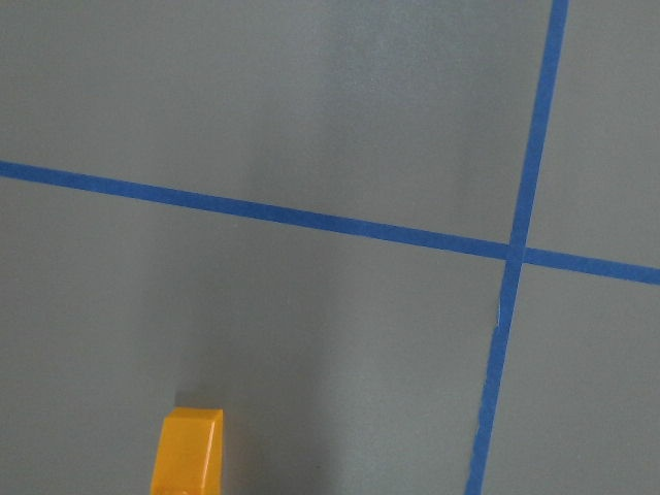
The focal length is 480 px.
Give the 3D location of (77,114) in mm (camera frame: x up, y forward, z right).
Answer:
(83, 300, -160)

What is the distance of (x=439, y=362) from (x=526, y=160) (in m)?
0.135

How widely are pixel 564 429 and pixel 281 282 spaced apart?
197 mm

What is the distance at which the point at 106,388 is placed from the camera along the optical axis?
303 millimetres

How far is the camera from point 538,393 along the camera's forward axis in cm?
29.2

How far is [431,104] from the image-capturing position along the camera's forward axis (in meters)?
0.292

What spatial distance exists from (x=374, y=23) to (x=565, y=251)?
18.2 cm

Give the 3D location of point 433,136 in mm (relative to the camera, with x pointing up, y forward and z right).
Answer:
(67, 292, 63)

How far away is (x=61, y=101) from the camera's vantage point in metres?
0.301

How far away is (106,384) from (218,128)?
0.177 metres

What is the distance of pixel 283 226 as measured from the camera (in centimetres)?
29.7

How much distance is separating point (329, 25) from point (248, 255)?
15.1cm

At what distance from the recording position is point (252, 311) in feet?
0.979

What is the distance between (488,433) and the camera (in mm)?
294

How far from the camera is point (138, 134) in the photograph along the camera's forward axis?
0.299 meters

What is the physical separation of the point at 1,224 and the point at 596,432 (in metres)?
0.395

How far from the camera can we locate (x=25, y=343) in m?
0.304

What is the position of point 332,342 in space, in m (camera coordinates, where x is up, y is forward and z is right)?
(-0.060, 0.297, 0.001)
